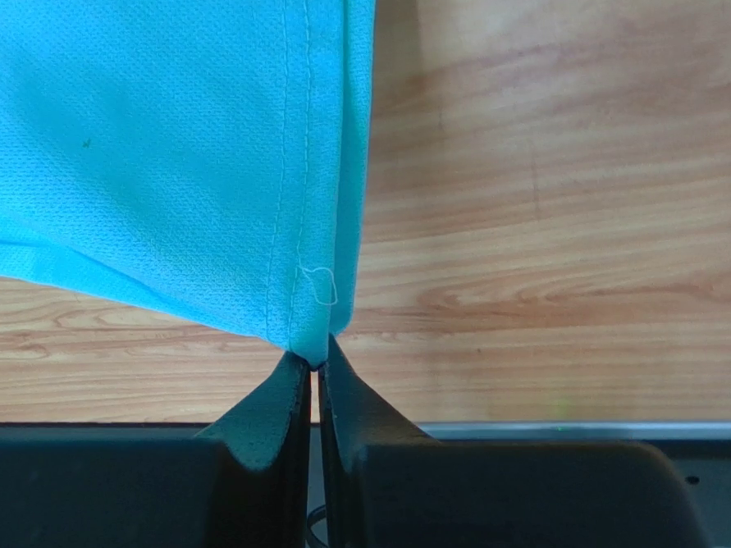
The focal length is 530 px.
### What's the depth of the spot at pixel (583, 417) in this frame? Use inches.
9.8 in.

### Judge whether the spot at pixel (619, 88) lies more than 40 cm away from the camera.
Nope.

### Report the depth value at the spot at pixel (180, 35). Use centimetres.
16.2 cm.

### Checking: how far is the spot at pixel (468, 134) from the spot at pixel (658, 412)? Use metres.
0.157 m.

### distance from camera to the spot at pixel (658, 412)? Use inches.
9.5 in.

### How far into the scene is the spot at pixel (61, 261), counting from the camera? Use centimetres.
20.4 cm.

